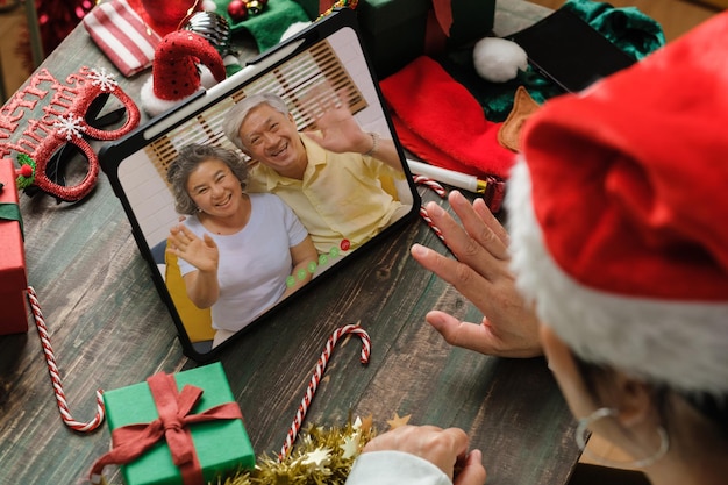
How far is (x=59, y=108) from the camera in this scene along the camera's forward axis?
1397mm

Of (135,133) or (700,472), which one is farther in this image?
(135,133)

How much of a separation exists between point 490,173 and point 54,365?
2.08 ft

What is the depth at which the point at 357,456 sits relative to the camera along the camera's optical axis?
1068mm

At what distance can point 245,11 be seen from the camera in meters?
1.55

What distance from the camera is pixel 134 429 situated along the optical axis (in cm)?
105

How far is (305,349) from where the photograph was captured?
1207mm

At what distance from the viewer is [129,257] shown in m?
1.28

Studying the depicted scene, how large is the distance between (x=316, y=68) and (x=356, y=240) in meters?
0.23

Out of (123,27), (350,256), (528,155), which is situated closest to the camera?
(528,155)

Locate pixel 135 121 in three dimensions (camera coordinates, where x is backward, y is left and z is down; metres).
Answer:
(-1.40, 0.33, -0.17)

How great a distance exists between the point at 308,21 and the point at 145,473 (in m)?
0.79

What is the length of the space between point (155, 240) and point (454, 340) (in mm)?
377

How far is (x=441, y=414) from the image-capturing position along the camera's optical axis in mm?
1145

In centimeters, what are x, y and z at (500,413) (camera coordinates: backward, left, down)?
(-115, -16, 20)

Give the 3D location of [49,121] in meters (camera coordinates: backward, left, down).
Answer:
(-1.38, 0.44, -0.17)

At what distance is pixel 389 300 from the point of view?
1.26 meters

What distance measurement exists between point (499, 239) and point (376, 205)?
176 millimetres

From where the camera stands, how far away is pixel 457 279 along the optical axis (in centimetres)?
119

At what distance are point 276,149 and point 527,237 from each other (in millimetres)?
599

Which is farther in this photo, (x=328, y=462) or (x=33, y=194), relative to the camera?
(x=33, y=194)

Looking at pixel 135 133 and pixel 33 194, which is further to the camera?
pixel 33 194

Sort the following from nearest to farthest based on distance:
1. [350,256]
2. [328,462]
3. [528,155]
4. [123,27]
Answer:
[528,155] → [328,462] → [350,256] → [123,27]
